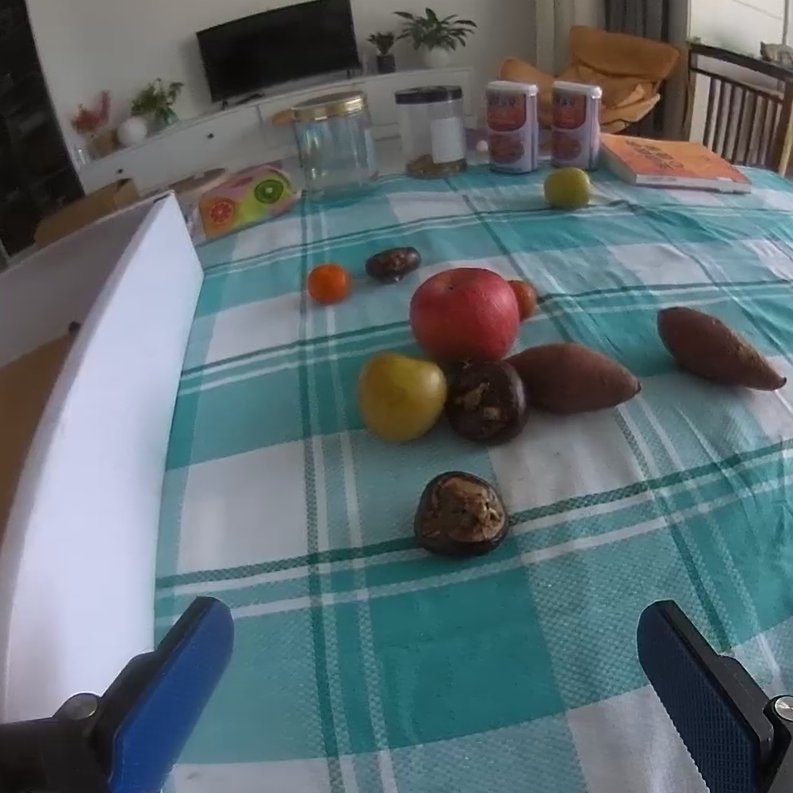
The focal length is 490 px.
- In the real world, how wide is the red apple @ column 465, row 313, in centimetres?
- 6.6 cm.
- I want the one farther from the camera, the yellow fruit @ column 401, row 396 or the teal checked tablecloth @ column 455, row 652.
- The yellow fruit.
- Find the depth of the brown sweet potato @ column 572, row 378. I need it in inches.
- 10.0 in.
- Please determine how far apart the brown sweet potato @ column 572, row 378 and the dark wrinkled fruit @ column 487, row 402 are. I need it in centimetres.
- 4.9 cm.
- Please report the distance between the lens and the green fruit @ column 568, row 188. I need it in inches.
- 17.0 in.
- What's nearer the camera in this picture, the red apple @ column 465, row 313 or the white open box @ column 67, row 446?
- The white open box.
